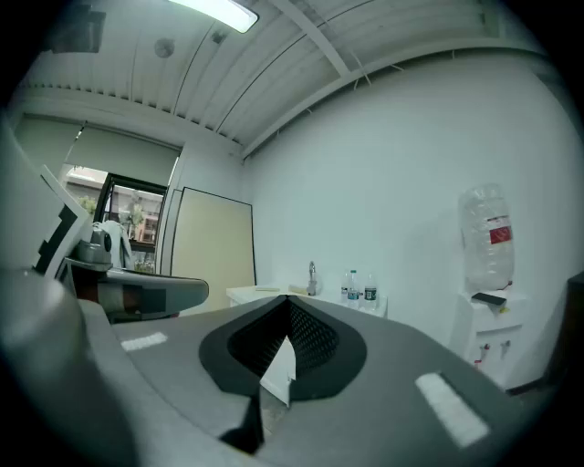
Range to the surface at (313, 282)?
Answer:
Along the camera's viewing axis, the surface at (313, 282) is 38 inches out.
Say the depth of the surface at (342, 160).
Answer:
The surface at (342, 160) is at a depth of 40 inches.
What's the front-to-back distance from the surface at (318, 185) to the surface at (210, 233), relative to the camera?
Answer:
The additional distance from the camera to the surface at (210, 233), beyond the surface at (318, 185), is 9 inches.
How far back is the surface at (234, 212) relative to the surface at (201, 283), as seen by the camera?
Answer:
Along the depth axis, the surface at (234, 212) lies beyond the surface at (201, 283) by 62 inches.
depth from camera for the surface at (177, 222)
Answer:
In camera coordinates, the surface at (177, 222) has a depth of 46 inches.
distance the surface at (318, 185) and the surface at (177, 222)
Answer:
The distance of the surface at (318, 185) from the surface at (177, 222) is about 57 inches.
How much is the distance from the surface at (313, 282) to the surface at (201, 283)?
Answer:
The vector from the surface at (313, 282) to the surface at (201, 283) has a length of 37 inches.
